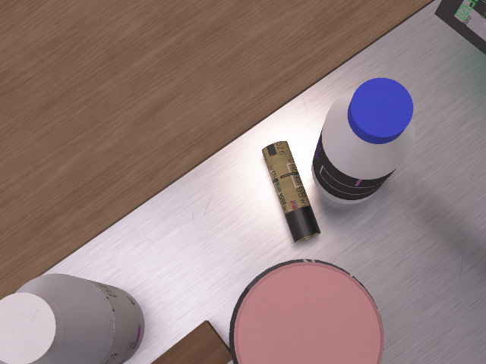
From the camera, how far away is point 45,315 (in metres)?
0.289

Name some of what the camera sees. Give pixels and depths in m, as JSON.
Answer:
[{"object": "bottle", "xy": [69, 322], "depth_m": 0.309}]

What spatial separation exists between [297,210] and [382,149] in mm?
102

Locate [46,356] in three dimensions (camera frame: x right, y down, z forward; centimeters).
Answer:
(-8.4, 7.5, 29.3)

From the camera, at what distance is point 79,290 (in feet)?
1.080

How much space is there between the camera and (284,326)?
342 millimetres

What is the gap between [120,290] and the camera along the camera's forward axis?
421mm

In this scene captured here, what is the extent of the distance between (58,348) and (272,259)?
0.177 metres

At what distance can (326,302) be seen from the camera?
344 mm

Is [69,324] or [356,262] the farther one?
[356,262]

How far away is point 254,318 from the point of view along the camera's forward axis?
34.3cm

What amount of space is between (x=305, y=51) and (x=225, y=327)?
3.153 feet

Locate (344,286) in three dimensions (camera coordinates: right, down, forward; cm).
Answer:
(5.1, 5.3, 34.5)

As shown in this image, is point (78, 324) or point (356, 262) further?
point (356, 262)

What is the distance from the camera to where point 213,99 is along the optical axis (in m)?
1.309

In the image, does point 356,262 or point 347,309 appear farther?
point 356,262

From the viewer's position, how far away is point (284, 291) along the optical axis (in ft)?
1.133

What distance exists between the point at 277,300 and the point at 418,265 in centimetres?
13.8
